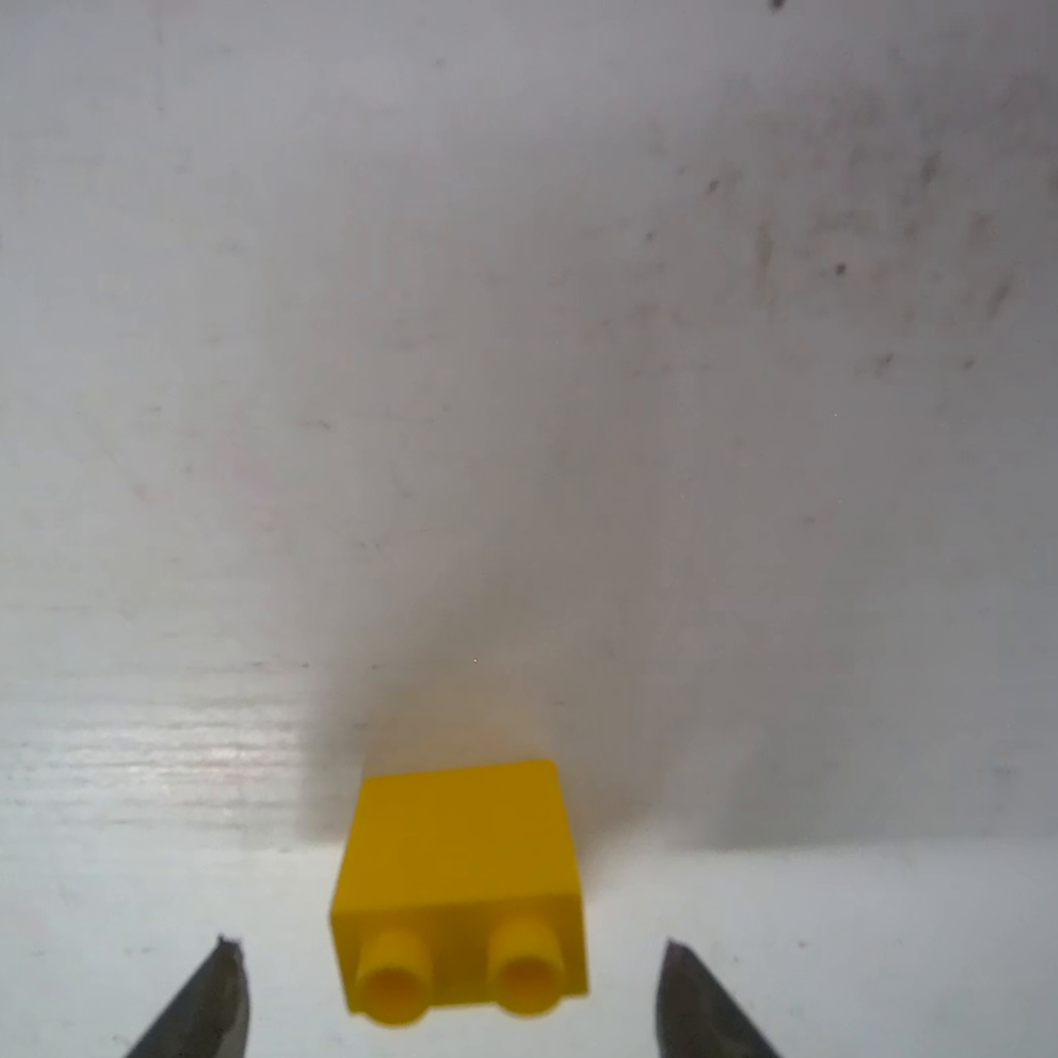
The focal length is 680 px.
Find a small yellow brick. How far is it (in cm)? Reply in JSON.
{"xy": [457, 835], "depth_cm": 9.6}
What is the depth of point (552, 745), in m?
0.111
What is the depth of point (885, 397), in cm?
9.4
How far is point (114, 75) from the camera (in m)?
0.082
